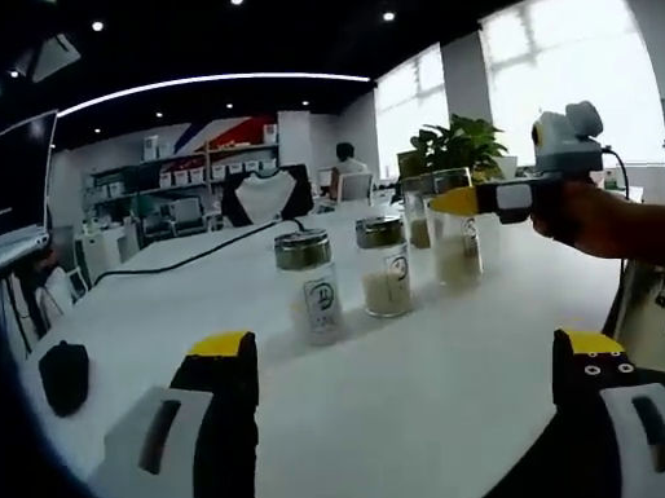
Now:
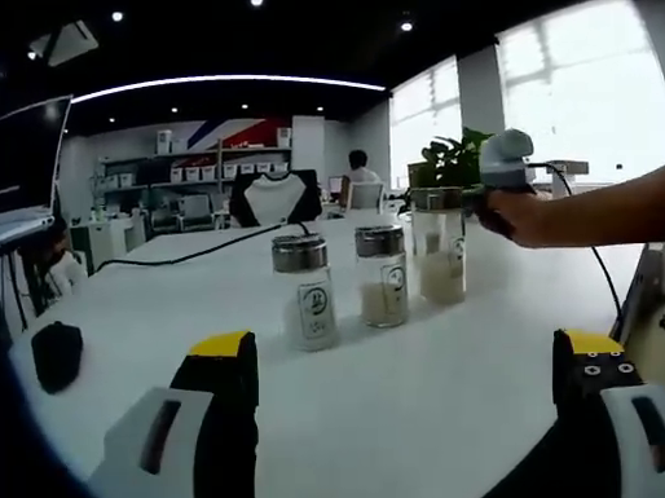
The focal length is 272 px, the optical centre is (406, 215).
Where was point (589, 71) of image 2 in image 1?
[574, 53]
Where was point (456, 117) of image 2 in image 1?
[441, 104]
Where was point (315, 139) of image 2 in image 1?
[301, 133]
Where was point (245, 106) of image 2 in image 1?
[229, 106]
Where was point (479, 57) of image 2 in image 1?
[462, 43]
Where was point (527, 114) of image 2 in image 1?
[513, 98]
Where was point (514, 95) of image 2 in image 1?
[499, 79]
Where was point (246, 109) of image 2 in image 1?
[231, 108]
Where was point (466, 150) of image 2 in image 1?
[455, 137]
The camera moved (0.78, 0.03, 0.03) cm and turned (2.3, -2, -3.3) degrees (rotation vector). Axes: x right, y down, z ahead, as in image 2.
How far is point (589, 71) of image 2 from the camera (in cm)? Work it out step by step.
Same point in image 1: (574, 53)
Lens distortion: too large to triangulate
Depth by eye ≈ 175.6 cm
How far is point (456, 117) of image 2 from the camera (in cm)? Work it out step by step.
Same point in image 1: (441, 104)
Lens distortion: too large to triangulate
Depth by eye ≈ 323.9 cm
